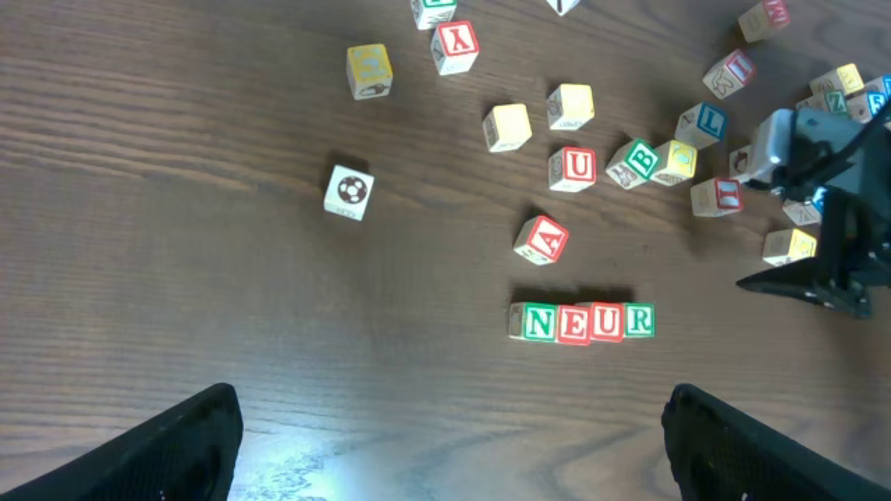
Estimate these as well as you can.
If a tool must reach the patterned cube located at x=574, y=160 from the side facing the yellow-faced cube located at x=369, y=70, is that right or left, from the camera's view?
left
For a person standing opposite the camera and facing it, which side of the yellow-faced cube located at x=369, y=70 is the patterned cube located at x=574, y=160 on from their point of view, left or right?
left
